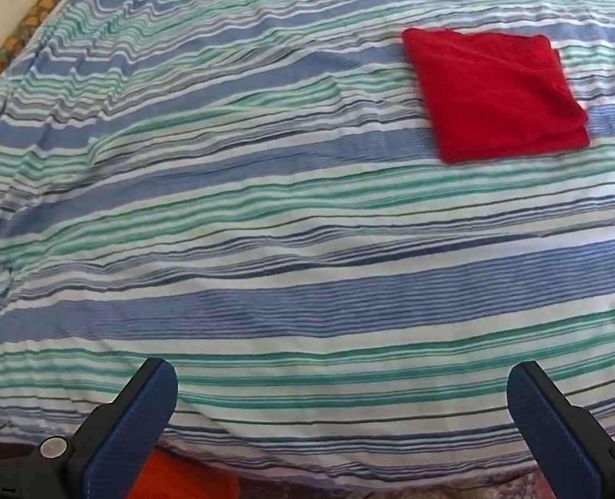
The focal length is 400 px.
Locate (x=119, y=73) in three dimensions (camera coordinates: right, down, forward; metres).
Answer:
(-0.396, -0.362, 0.701)

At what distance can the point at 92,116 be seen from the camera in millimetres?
638

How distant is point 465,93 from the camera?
1.310 ft

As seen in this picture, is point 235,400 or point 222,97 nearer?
point 235,400

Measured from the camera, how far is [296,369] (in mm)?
318

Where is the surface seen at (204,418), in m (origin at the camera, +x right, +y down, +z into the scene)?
(-0.092, 0.146, 0.316)

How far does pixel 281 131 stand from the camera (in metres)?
0.486

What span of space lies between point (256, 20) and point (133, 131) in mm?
343

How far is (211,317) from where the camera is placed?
1.197ft

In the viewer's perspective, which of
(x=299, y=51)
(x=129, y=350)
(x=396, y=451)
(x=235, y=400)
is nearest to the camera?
(x=396, y=451)

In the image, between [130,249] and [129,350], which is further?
[130,249]

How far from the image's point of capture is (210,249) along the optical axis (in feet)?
1.355

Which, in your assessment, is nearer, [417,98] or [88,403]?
[88,403]

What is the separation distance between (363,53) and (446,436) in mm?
509

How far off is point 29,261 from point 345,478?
54.8 cm

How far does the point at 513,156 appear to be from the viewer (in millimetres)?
368

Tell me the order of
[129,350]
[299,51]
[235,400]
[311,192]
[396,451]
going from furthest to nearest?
[299,51], [311,192], [129,350], [235,400], [396,451]

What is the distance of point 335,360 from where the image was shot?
0.312 m

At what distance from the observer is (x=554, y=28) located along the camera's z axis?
0.455 metres

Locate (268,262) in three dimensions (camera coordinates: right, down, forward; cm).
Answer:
(-3.7, 1.3, 38.0)

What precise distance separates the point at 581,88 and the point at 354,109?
1.003 ft

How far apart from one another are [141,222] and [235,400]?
26.8 cm

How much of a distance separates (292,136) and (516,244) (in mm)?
293
